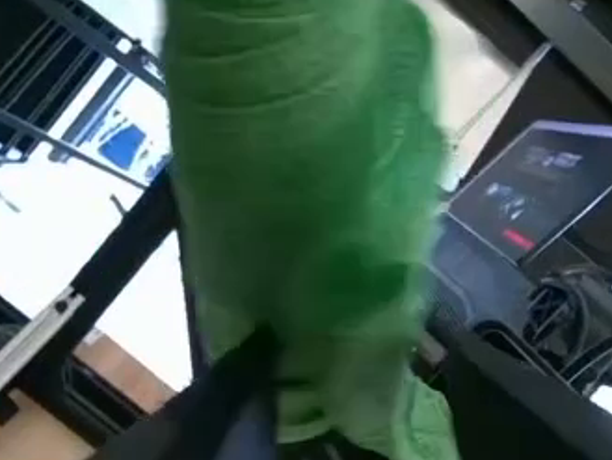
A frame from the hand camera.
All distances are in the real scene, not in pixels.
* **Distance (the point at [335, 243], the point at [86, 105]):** 127.5 inches
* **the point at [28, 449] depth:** 19.1 inches
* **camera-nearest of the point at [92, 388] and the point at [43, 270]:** the point at [92, 388]
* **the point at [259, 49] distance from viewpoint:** 3.3 inches
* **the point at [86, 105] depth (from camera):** 121.0 inches
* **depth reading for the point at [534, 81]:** 124.7 inches
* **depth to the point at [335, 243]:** 3.9 inches
